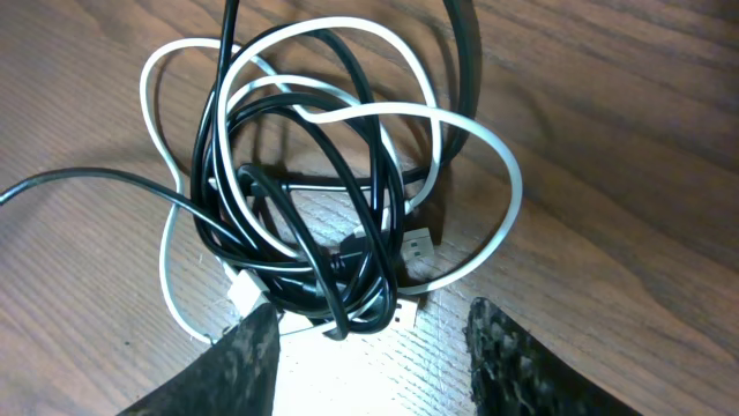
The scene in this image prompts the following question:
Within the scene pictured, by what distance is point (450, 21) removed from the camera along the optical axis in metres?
0.133

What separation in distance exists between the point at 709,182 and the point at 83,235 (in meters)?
0.272

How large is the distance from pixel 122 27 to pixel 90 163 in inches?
2.78

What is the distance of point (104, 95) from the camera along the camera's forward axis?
0.187 meters

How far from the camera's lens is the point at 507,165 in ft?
0.400

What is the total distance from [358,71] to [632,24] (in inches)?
3.52

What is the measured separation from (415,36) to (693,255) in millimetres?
117

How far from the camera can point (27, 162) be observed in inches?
8.20

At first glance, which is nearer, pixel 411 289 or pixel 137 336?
pixel 411 289

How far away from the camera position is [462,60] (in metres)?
0.132

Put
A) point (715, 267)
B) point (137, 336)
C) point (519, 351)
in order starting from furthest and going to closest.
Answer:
point (137, 336) → point (715, 267) → point (519, 351)

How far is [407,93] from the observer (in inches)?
5.53

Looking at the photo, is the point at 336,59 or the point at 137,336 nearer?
the point at 336,59

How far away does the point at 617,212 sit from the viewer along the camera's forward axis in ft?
0.401

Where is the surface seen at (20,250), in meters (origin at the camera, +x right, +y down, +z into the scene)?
(-0.201, 0.025, 0.216)

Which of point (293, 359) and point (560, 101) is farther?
point (293, 359)

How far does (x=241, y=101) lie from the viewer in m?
0.161

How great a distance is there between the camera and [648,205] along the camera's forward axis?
0.119 meters

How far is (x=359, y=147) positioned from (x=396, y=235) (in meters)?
0.041

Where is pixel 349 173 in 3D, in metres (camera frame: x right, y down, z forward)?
(-0.006, -0.011, 0.128)

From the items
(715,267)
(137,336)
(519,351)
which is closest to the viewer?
(519,351)

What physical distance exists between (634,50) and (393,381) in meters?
0.145

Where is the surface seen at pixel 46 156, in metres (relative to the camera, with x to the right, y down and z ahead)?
(-0.175, -0.027, 0.203)
